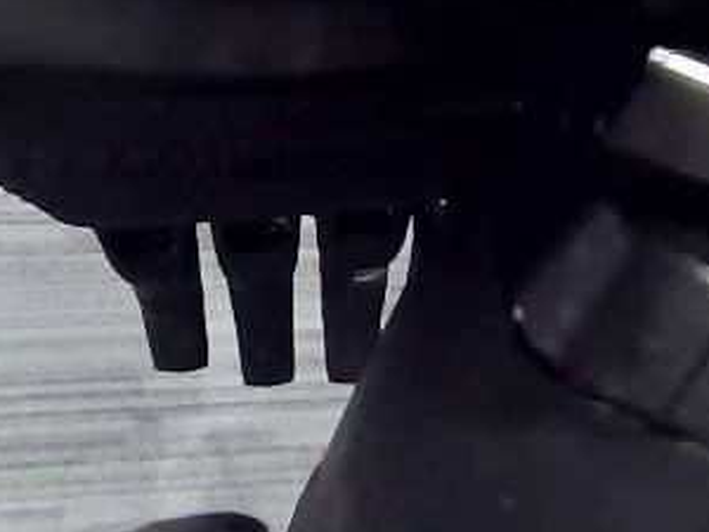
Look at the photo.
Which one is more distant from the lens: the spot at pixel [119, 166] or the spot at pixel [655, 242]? spot at pixel [119, 166]
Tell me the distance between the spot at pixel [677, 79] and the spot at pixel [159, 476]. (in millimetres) 597
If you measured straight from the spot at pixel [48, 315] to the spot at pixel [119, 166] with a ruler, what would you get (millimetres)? 620
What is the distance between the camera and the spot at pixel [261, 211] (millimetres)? 75
